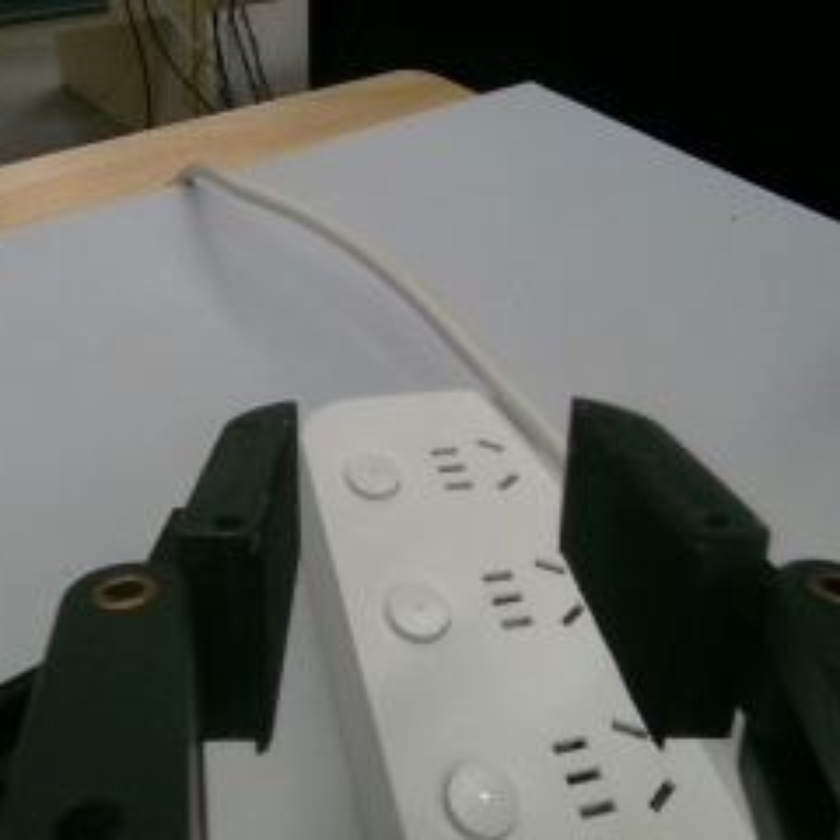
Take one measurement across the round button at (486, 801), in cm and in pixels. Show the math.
Real span ≈ 1.4 cm
Opposite edges: (446, 801), (516, 801)
Span in the image = 516 - 446 = 70 px
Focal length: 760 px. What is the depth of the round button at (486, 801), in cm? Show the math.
Distance from the camera = focal length * real span / span in the image = 760 * 1.4 / 70 = 15.2 cm
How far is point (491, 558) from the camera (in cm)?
18.6
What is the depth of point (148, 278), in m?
0.31
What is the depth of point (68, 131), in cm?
162.3
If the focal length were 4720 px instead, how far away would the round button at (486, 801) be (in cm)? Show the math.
Distance from the camera = focal length * real span / span in the image = 4720 * 1.4 / 70 = 94.4 cm
